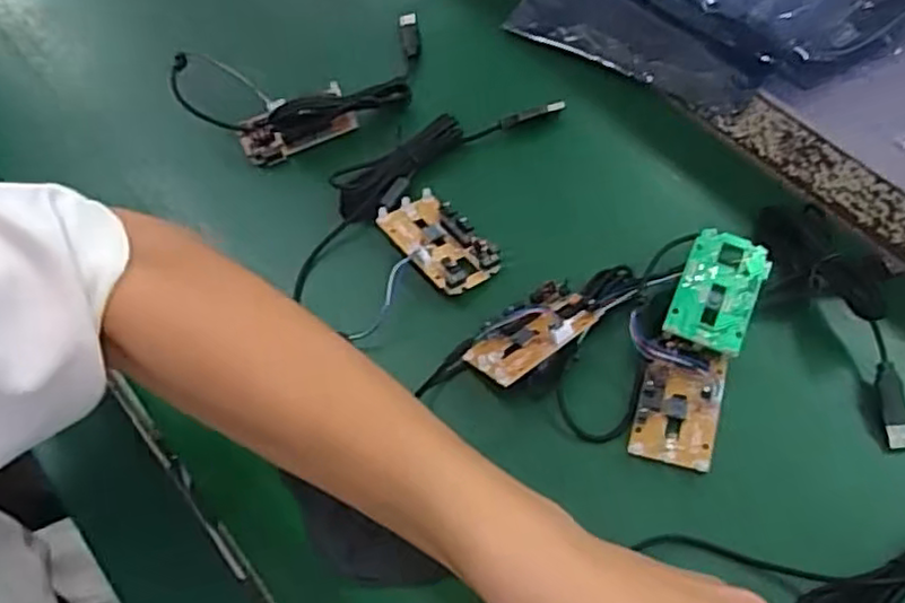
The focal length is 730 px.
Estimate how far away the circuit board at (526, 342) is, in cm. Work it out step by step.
Endpoints: (479, 373), (583, 296)
True span ≈ 7.4 cm
Apparent span = √((583 − 479)² + (373 − 296)²) = 129 px
Distance = focal length × true span ÷ apparent span = 730 × 7.4 ÷ 129 = 41.9 cm
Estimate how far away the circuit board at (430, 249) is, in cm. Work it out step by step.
Endpoints: (400, 200), (486, 282)
True span ≈ 7.5 cm
Apparent span = √((486 − 400)² + (282 − 200)²) = 119 px
Distance = focal length × true span ÷ apparent span = 730 × 7.5 ÷ 119 = 46.0 cm
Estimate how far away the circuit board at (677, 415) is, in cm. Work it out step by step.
Endpoints: (715, 357), (693, 472)
True span ≈ 6.6 cm
Apparent span = √((715 − 693)² + (472 − 357)²) = 117 px
Distance = focal length × true span ÷ apparent span = 730 × 6.6 ÷ 117 = 41.2 cm
